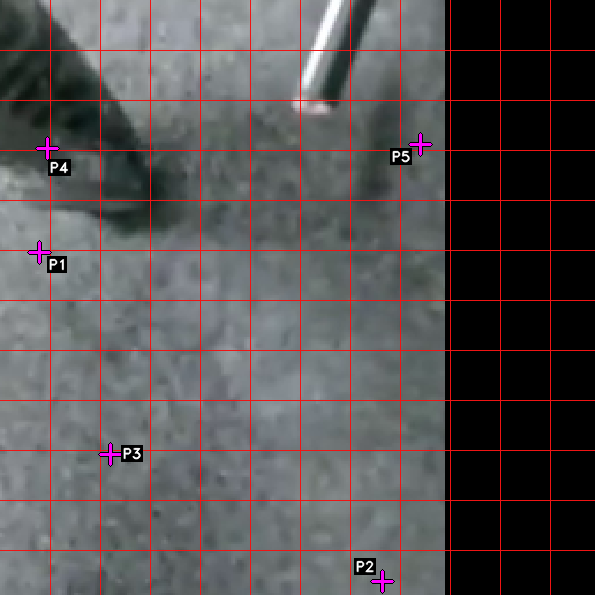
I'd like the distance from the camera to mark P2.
The distance between the lens and mark P2 is 10.0 centimeters.
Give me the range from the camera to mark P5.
By my estimate, mark P5 is 9.9 centimeters from the camera.
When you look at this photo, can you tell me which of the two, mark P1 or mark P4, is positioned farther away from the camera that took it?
As for mark P1 and mark P4, the farther away is mark P1.
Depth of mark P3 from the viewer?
From the viewpoint of this photo, mark P3 is 12.5 centimeters away.
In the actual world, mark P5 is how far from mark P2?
The actual distance between mark P5 and mark P2 is close to 4.6 centimeters.
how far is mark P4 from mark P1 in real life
Taking depth into account, mark P1 and mark P4 are 3.0 centimeters apart.
